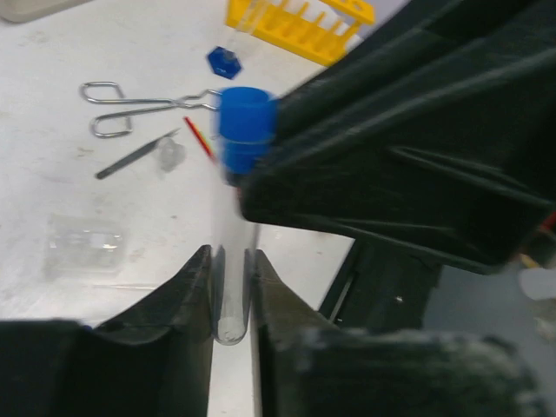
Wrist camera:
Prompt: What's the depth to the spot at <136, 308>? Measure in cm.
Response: 8.2

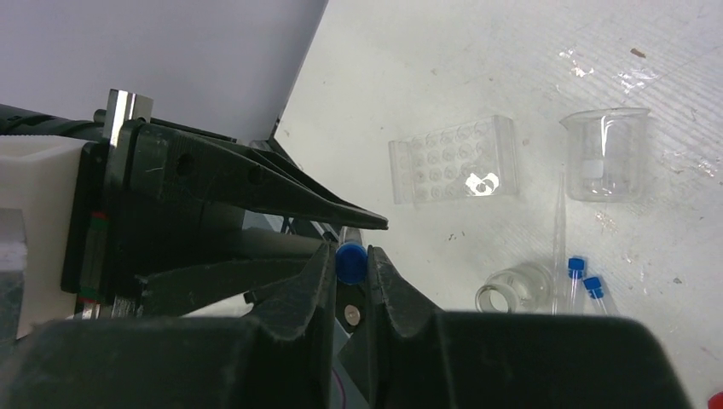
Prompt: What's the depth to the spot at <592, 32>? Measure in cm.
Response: 31.9

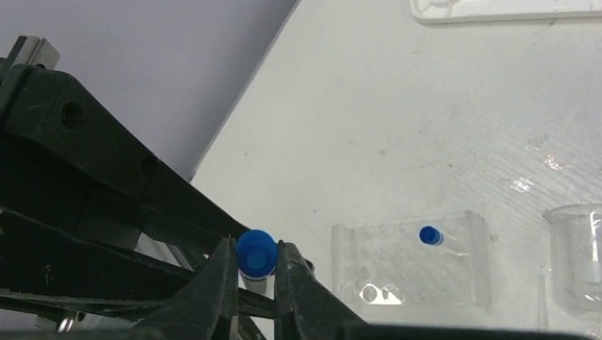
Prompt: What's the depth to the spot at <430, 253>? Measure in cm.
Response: 42.2

